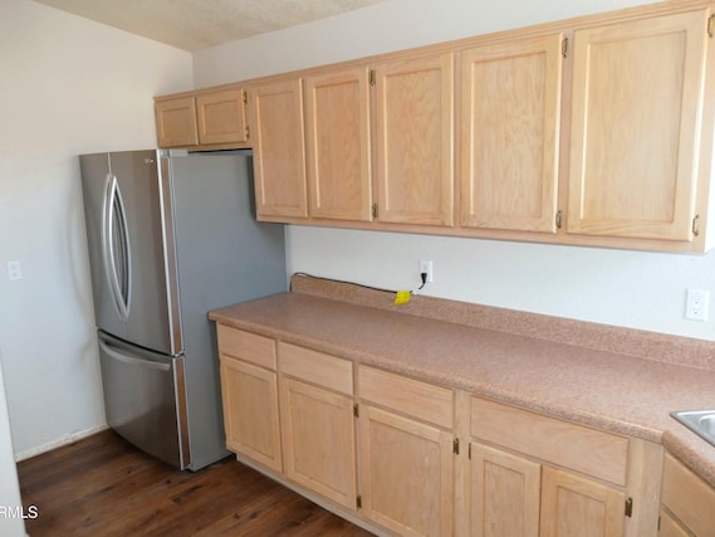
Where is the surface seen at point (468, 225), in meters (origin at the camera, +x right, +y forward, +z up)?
(0.42, 2.08, 0.16)

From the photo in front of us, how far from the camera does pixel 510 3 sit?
2.19 meters

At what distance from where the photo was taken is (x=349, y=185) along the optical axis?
95.7 inches

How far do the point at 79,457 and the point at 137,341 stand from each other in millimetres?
801

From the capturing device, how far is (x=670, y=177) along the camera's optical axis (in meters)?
1.62

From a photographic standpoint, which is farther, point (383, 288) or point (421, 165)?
point (383, 288)

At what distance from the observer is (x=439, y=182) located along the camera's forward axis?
2.13 m

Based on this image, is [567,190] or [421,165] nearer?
[567,190]

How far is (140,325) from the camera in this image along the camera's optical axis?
9.50ft

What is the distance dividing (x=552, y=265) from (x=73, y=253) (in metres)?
2.62

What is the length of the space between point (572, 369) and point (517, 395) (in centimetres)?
31

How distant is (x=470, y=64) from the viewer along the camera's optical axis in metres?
1.97

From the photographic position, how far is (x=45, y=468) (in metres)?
2.99

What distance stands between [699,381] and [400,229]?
3.88 feet

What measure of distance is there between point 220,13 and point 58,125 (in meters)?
1.11

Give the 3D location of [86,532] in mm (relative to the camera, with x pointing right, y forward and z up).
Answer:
(-1218, 2445, -1184)

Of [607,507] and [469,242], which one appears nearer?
[607,507]

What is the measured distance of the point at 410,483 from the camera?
83.2 inches

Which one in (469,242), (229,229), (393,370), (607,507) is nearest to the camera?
(607,507)

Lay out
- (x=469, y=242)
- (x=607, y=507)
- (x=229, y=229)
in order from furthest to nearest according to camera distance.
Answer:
(x=229, y=229)
(x=469, y=242)
(x=607, y=507)

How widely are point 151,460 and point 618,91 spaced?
2.87m

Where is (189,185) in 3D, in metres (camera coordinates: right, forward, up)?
(-0.83, 2.69, 0.41)

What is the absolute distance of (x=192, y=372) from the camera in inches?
111
